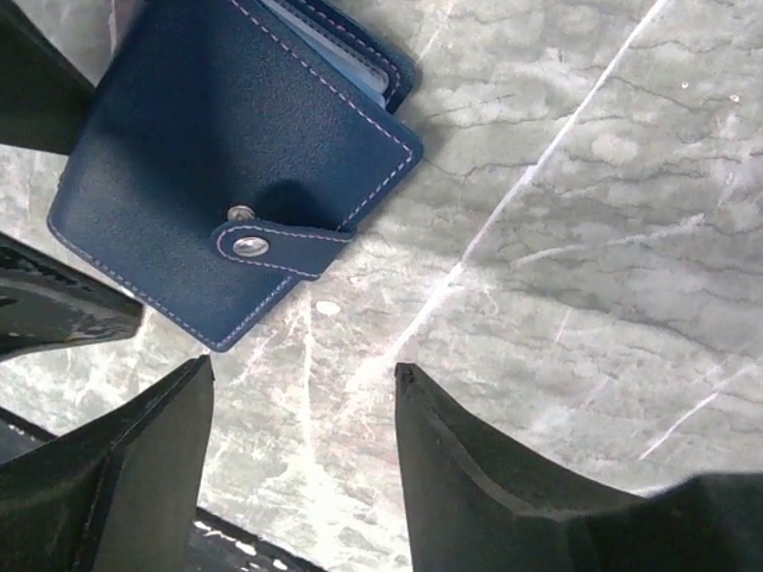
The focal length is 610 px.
[INFO] the navy card holder at pixel (x=244, y=149) offset left or right of the fingertips: Left: 1.6 centimeters.
[INFO] remaining stroke from the jaw tips to the navy card holder at pixel (x=244, y=149): 5.7 centimeters.
